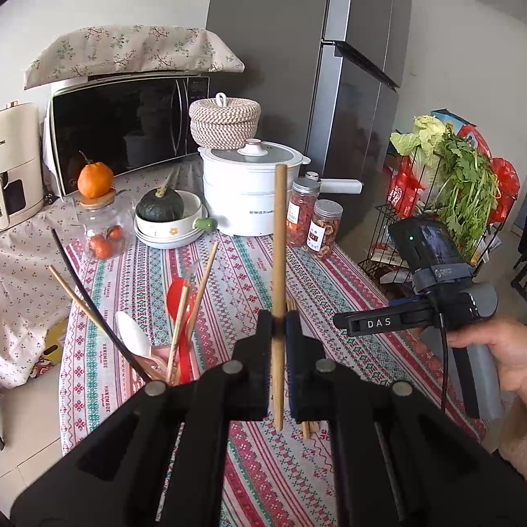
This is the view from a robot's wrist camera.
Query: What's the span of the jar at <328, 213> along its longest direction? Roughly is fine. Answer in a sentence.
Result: Along its longest axis, the jar at <328, 213> measures 119 millimeters.
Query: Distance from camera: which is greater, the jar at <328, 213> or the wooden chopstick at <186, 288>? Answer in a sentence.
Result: Seen from the camera, of the jar at <328, 213> and the wooden chopstick at <186, 288> the further one is the jar.
